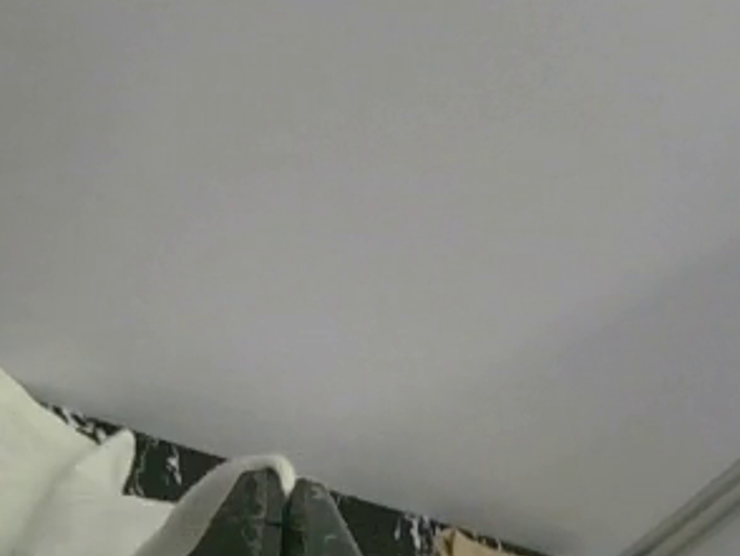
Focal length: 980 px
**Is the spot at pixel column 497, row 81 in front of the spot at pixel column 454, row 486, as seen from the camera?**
Yes.

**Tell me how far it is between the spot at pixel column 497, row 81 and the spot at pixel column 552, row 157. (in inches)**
3.2

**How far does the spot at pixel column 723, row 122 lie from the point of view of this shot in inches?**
28.8

